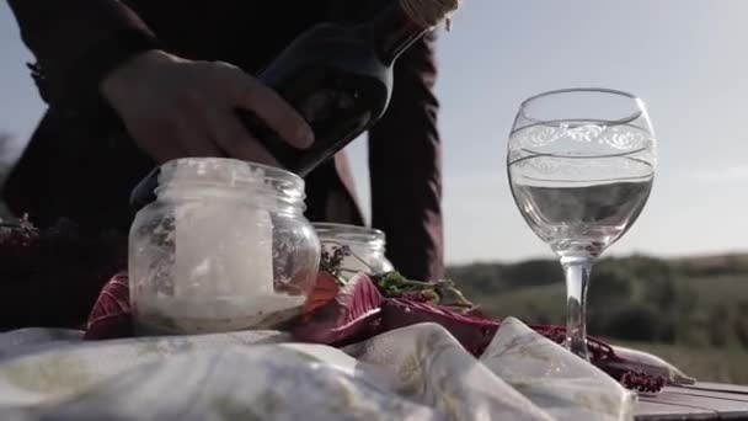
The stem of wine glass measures 1 cm across.
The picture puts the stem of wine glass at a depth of 70 cm.
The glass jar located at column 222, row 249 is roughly 10 cm across.
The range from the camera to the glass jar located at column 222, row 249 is 60 cm.
